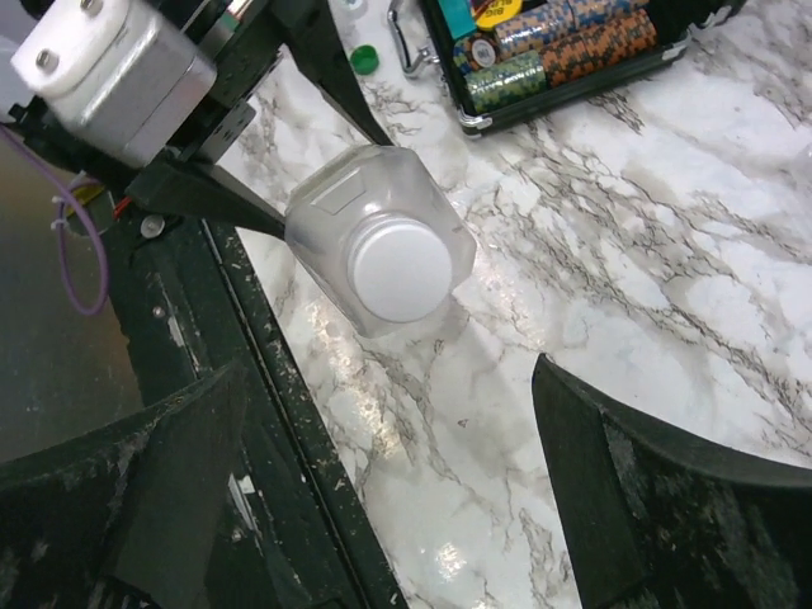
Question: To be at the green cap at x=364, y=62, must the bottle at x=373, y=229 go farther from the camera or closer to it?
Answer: farther

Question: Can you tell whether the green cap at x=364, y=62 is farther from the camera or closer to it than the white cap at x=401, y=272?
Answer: farther

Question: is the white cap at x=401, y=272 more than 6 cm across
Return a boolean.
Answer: False

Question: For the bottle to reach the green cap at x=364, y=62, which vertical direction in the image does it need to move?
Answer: up

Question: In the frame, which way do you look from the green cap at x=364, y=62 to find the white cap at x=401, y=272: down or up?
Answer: down

